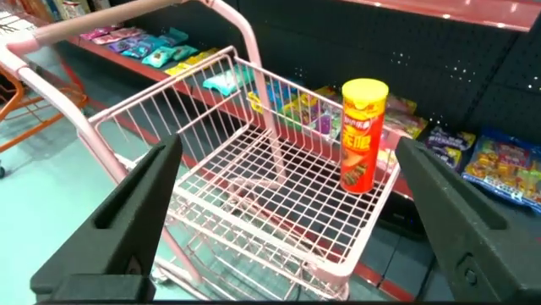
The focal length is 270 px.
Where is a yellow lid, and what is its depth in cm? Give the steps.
Pixel: (365, 91)
Opposite edges: (342, 94), (388, 90)
Size in pixels = √((388 − 342)² + (94 − 90)²) = 46 px
Real size ≈ 6.9 cm
Distance = focal length × real size ÷ size in pixels = 270 × 6.9 ÷ 46 = 40.5 cm
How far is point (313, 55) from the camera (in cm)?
97.5
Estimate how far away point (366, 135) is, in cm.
45.1
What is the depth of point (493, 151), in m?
0.718
